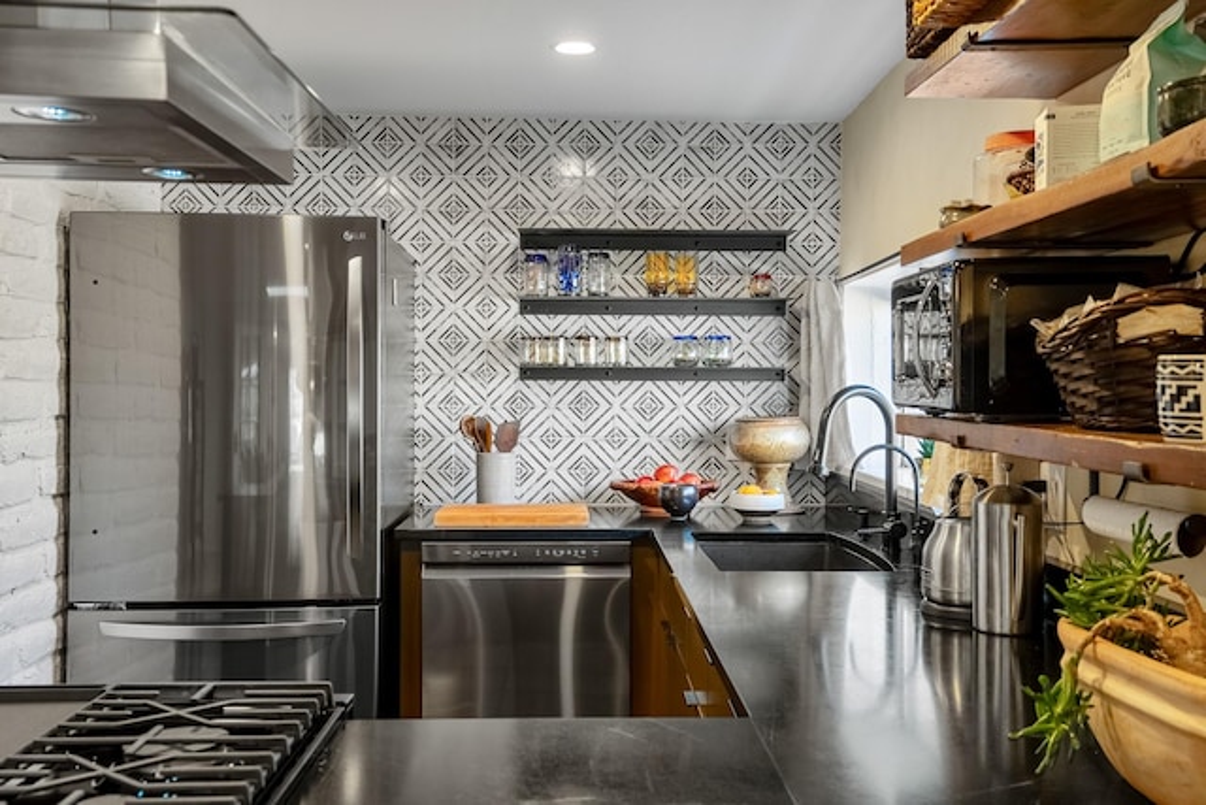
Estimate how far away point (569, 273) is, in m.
4.000
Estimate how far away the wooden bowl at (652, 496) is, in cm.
377.7
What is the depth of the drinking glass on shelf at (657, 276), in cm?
404.3
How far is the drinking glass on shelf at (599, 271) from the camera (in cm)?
400.4
